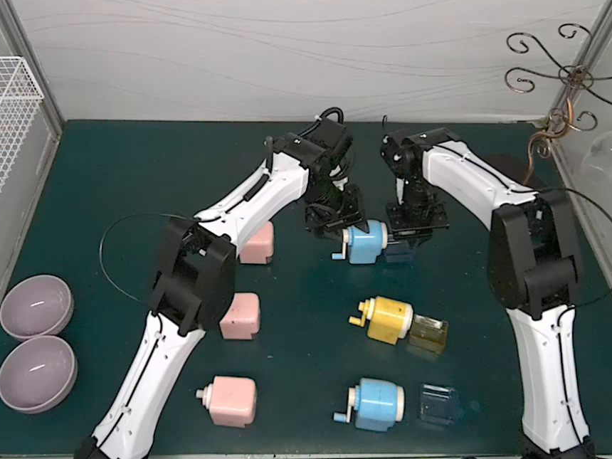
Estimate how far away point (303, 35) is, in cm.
109.6
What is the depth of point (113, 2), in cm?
101.7
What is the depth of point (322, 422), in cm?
81.4
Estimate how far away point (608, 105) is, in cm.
83.1
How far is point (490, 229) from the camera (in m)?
0.61
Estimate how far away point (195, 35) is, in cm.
109.2
